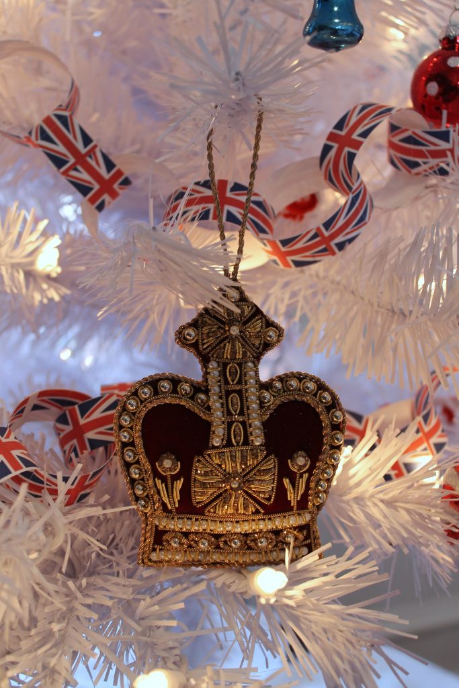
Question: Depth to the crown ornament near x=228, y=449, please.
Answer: 42.1 centimeters

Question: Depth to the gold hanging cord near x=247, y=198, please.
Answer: 42.2 centimeters

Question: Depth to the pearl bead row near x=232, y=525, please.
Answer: 42.4 centimeters

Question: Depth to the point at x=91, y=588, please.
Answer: 40.8 centimeters

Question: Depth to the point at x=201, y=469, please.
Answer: 42.1 centimeters

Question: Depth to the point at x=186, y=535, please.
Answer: 42.4 centimeters

